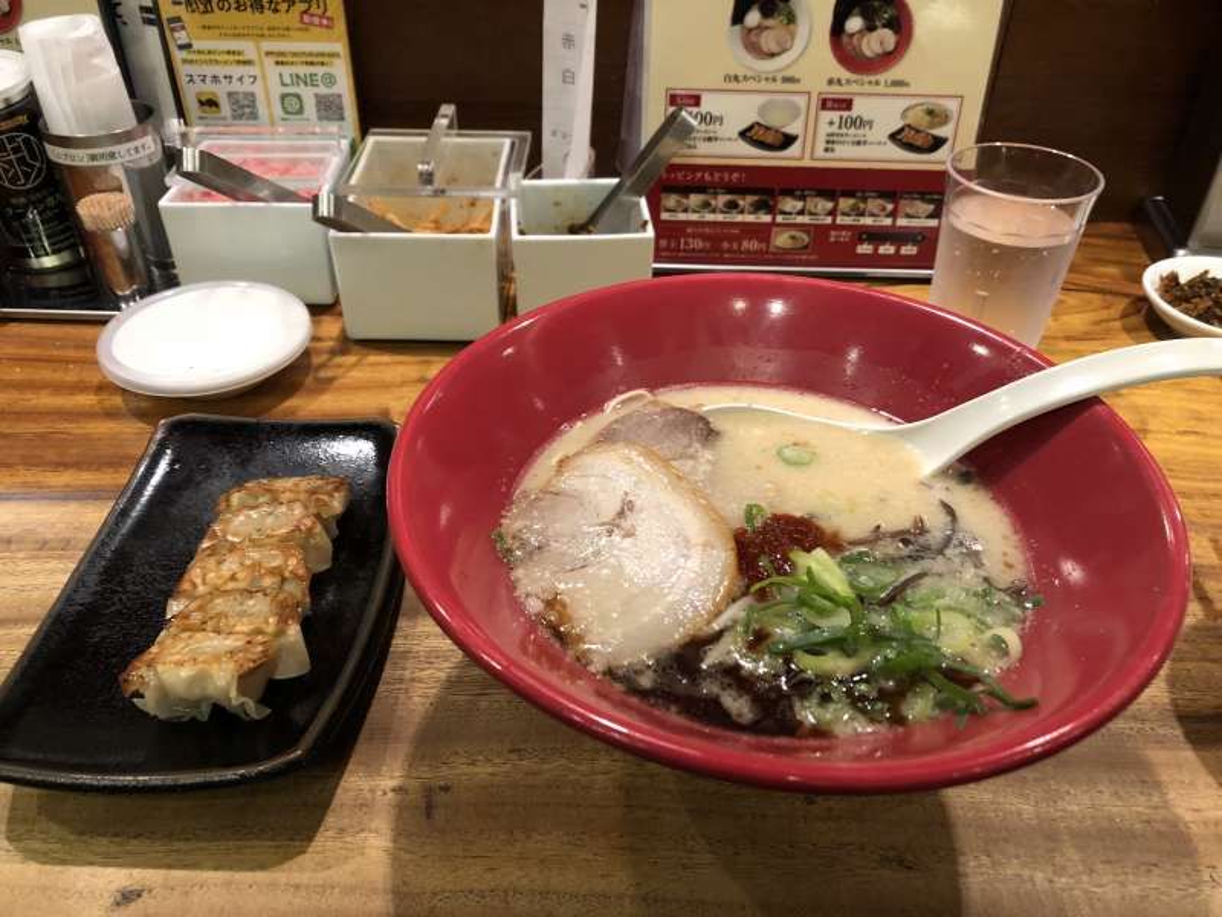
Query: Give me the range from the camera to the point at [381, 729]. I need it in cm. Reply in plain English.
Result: Around 42.8 cm.
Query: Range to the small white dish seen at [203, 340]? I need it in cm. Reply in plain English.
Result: I'd estimate 55.5 cm.
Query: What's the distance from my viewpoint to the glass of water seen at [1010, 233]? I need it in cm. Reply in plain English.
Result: Roughly 52.6 cm.
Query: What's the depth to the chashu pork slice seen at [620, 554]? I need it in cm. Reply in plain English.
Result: It's 41.2 cm away.
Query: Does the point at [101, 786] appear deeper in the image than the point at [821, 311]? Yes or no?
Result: No
